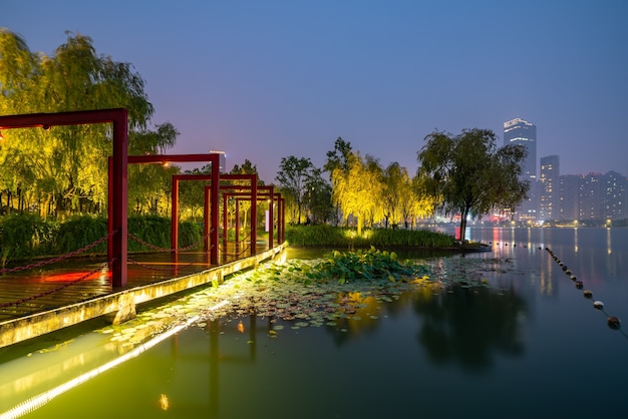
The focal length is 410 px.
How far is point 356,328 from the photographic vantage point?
704 centimetres

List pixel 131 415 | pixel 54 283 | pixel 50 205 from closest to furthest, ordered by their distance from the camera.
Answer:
1. pixel 131 415
2. pixel 54 283
3. pixel 50 205

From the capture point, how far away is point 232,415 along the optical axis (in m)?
3.97

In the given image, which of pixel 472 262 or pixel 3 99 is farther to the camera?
pixel 472 262

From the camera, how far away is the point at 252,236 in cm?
1581

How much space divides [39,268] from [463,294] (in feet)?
37.9

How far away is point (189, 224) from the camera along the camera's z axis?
63.5 feet

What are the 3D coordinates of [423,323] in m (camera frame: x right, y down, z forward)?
(2.03, 2.10, 7.53)

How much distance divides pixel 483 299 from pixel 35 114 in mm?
10093

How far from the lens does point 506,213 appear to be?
28.0 meters

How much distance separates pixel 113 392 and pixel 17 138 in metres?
10.4

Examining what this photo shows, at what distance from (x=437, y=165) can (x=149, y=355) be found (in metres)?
25.3

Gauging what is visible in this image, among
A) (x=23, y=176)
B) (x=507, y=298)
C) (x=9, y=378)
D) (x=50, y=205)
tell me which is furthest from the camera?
(x=50, y=205)

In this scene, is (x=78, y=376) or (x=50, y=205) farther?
(x=50, y=205)

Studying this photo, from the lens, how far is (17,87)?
11945 mm

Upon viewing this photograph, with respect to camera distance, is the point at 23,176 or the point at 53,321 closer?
the point at 53,321

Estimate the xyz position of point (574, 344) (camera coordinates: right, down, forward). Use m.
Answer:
(4.06, 2.11, 6.36)

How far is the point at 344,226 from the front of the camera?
107ft

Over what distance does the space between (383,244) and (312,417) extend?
2343 cm

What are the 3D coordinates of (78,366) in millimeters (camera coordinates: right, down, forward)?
(-3006, 2006, 5207)

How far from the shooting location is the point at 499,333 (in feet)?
22.6

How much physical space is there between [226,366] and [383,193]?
25745mm

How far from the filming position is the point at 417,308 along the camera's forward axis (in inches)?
345
